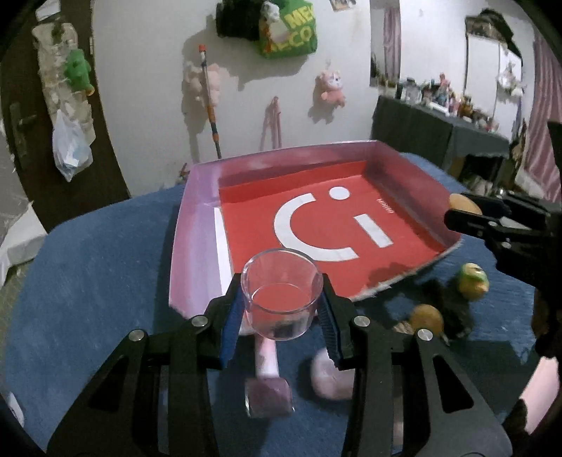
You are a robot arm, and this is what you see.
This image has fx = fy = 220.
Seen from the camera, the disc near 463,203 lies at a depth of 0.133 m.
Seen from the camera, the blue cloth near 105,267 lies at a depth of 0.231 m.
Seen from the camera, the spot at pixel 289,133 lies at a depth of 1.316 m.
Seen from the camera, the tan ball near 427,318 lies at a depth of 0.152 m.
